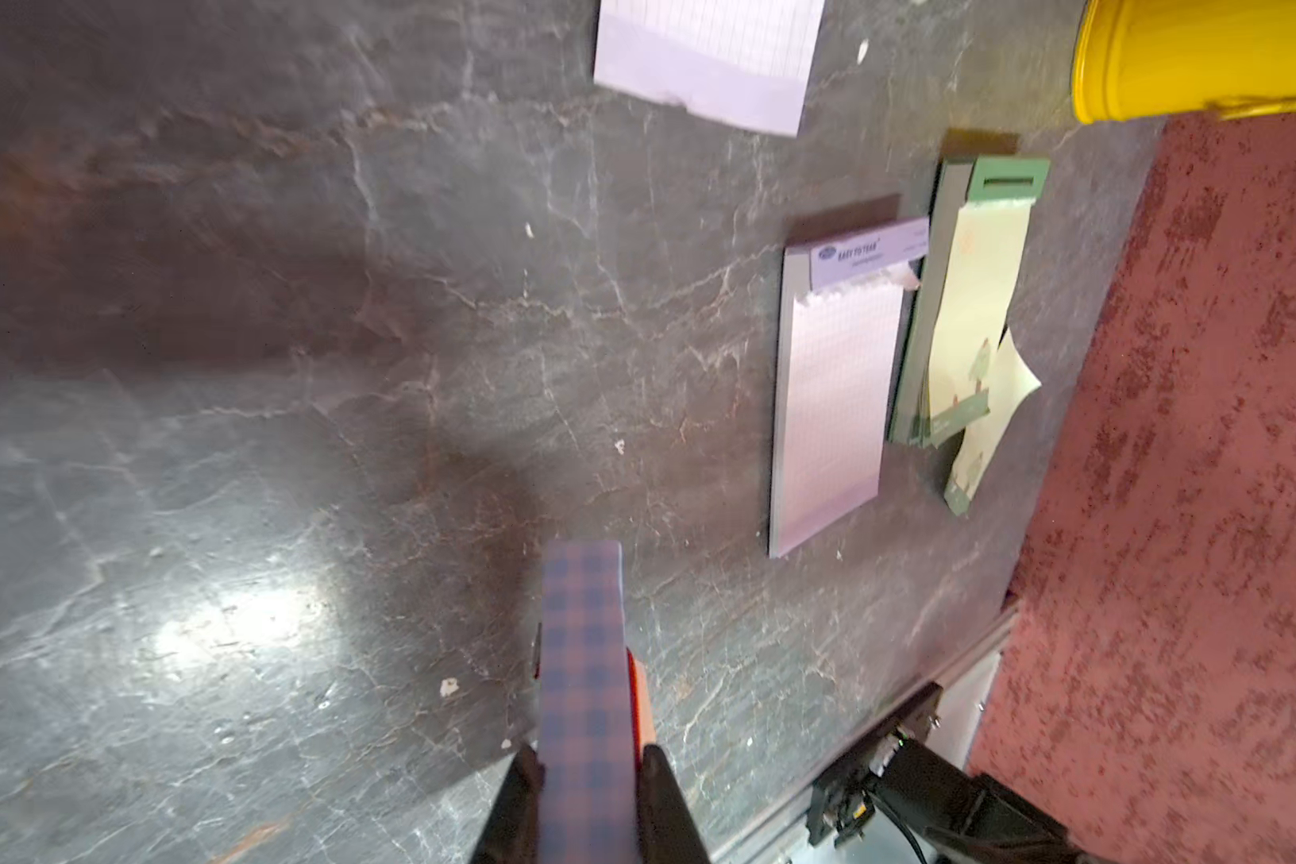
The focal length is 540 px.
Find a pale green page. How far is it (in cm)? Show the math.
Position in the image: (1013, 382)
Endpoints: (946, 501), (1022, 360)
Span in the image = √((1022 - 946)² + (501 - 360)²) = 160 px
Physical span ≈ 12.1 cm
Depth = focal length × physical span / span in the image = 540 × 12.1 / 160 = 40.8 cm
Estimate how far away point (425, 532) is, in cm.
17.0
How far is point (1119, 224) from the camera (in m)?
0.456
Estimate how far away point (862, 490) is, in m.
0.319
